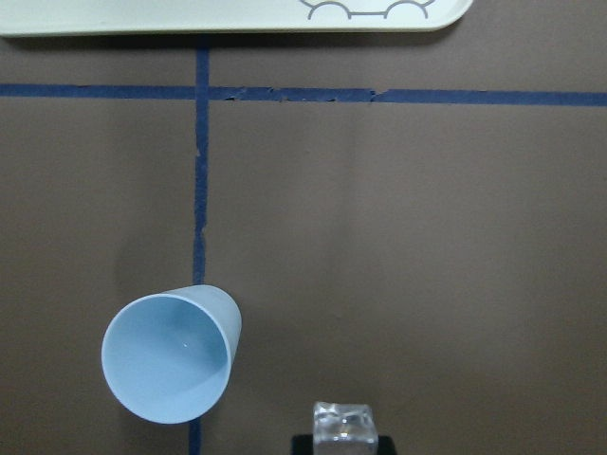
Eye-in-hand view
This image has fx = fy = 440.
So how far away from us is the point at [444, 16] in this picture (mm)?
310

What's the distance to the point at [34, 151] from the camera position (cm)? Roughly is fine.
34

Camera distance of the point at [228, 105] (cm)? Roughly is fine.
33

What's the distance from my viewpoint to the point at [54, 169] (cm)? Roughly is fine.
34

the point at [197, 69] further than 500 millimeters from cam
no

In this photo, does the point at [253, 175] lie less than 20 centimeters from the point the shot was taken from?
no

